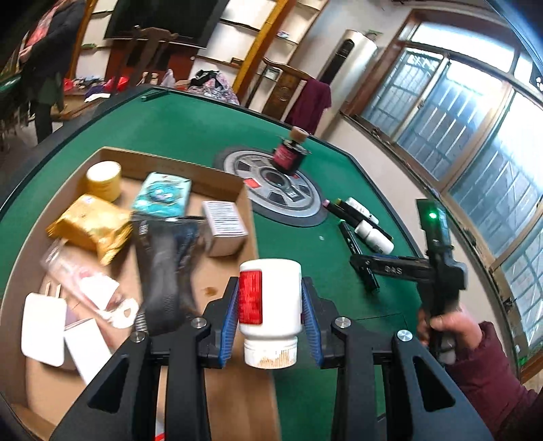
* **the red label at (250, 297) z distance from camera:** 0.098 metres.
* **camera depth of the cardboard box at (235, 400):** 0.118 metres.
* **3D distance between the green table at (189, 129) and the red label at (250, 297):** 0.408 metres.
* **the small white carton at (225, 227) z-depth:** 0.192 metres.
* **depth order the black pouch at (163, 271) vs the teal packet at (161, 198) - farther:** The teal packet.
